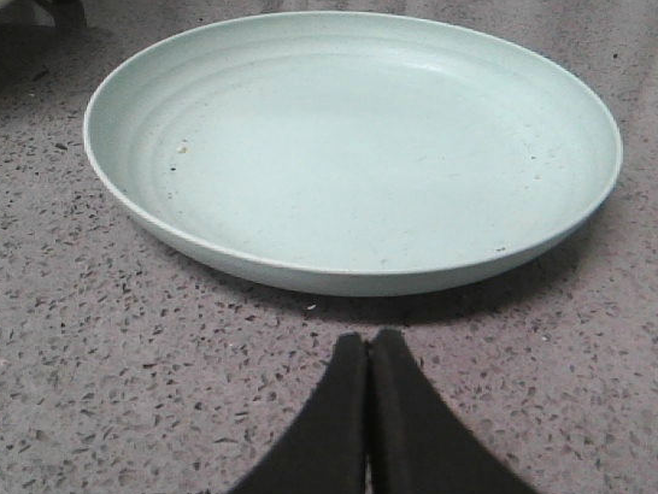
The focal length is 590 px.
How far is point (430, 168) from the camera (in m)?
0.244
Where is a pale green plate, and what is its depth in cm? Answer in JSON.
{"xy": [352, 145], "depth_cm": 25.5}
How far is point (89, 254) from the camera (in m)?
0.197
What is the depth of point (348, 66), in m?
0.309
